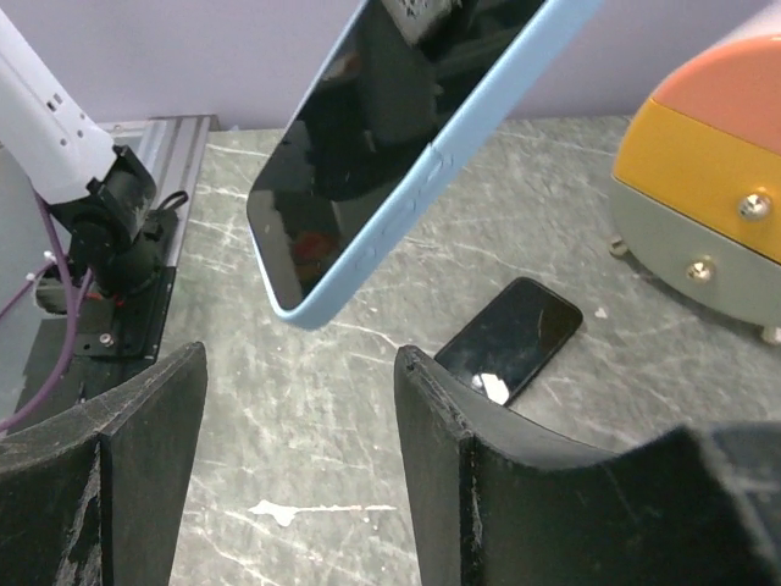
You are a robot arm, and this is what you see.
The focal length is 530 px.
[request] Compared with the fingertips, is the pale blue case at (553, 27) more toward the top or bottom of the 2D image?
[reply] Top.
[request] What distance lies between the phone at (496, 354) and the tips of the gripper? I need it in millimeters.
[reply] 374 mm.
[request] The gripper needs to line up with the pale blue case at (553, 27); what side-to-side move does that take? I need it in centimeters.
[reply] 5.6 cm right.
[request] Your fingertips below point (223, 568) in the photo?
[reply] No.
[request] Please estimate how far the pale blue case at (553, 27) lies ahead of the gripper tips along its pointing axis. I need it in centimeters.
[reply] 3.4 cm.
